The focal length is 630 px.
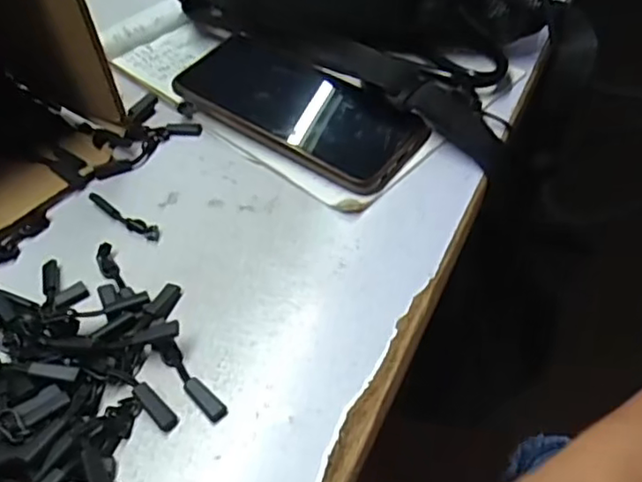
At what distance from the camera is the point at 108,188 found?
394mm

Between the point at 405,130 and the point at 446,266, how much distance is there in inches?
4.10

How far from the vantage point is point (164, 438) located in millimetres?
285

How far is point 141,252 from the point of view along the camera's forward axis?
36.0 centimetres

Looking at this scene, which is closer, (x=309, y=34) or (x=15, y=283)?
(x=15, y=283)

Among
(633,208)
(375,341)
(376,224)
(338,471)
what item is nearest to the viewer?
(338,471)

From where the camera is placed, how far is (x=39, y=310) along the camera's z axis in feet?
1.087

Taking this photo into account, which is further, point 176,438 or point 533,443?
point 533,443

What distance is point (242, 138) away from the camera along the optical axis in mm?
413

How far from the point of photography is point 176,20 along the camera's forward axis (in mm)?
502

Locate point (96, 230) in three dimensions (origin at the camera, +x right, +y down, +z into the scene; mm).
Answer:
(-134, -6, 370)

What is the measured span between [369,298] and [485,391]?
442 millimetres

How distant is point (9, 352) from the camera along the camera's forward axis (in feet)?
1.029

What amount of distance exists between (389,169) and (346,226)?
0.165 feet

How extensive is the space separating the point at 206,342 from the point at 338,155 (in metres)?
0.144

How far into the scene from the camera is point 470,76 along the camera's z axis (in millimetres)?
432

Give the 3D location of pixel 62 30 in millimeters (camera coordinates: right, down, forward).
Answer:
(-156, -126, 373)

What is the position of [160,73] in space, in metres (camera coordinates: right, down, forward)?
(-0.122, -0.126, 0.472)

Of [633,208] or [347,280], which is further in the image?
[633,208]

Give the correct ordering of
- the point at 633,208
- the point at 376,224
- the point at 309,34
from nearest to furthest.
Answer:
the point at 376,224 < the point at 633,208 < the point at 309,34

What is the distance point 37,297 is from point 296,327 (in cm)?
14.3

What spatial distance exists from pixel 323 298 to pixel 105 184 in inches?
6.55

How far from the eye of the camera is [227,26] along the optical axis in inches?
19.09
